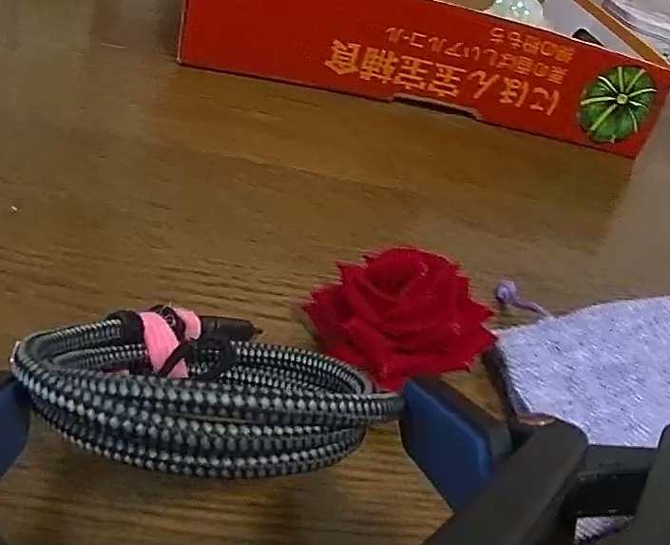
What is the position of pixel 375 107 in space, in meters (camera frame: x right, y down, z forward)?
(0.026, -0.098, 0.419)

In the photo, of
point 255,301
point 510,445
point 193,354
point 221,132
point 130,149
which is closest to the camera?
point 510,445

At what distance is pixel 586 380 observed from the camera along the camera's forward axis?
224 millimetres

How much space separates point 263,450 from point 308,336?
0.389ft

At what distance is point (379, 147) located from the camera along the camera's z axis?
0.376 metres

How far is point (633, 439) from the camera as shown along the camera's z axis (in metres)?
0.202

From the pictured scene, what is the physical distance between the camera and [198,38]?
38.9 centimetres

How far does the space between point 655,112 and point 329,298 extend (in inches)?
13.05

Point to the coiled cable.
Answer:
[198, 394]

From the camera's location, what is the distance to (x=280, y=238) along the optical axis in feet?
0.948

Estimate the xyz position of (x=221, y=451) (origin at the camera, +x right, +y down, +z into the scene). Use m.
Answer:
(-0.020, 0.033, 0.125)

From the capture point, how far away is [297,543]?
181 millimetres

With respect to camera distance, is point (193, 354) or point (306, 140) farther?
point (306, 140)

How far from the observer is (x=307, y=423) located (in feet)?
0.439

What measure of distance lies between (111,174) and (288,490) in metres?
0.166

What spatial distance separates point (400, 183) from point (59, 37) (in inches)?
9.05

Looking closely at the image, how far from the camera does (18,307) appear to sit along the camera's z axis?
219 mm

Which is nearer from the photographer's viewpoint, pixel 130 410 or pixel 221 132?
pixel 130 410
